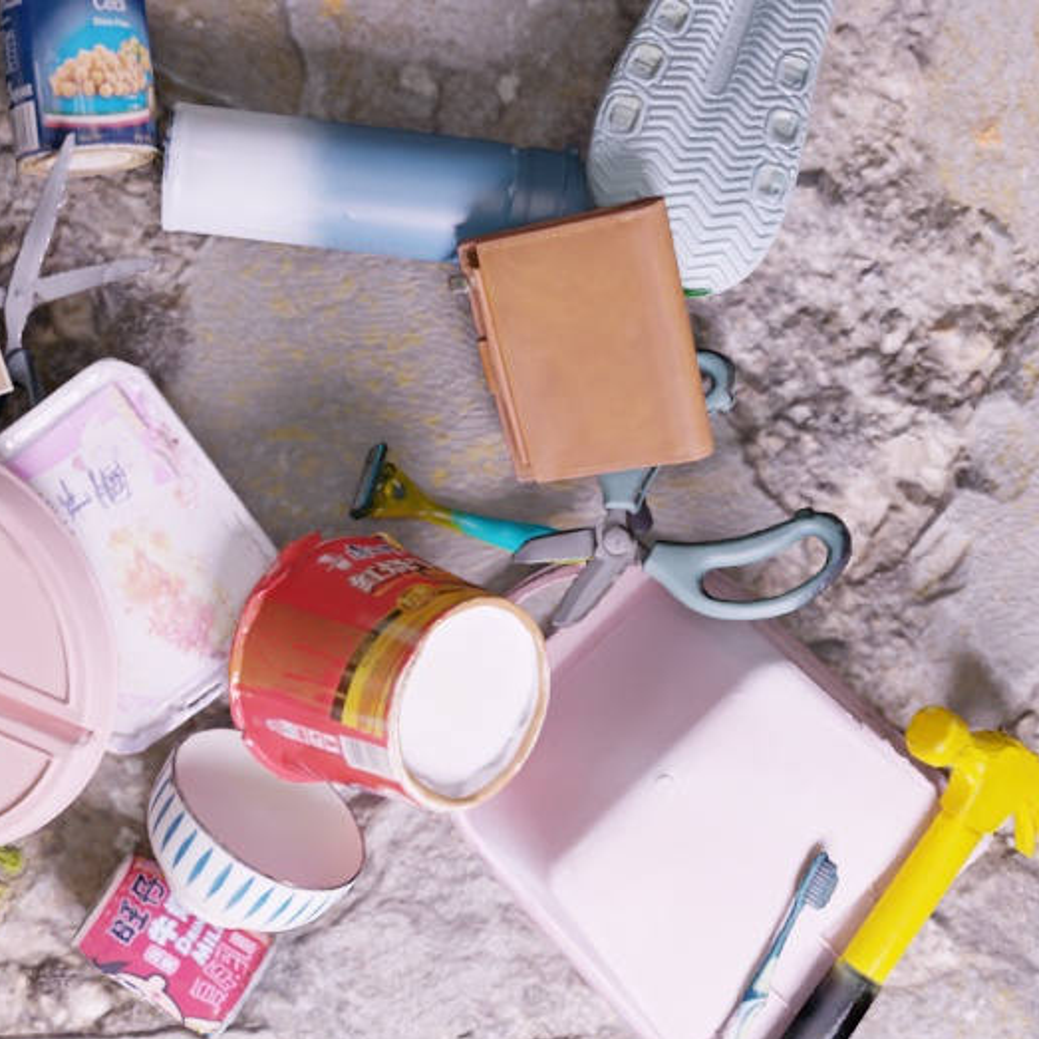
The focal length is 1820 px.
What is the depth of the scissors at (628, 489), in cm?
93.5
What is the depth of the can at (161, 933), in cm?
97.7
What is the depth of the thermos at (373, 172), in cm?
93.0
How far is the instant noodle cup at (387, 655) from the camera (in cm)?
91.0
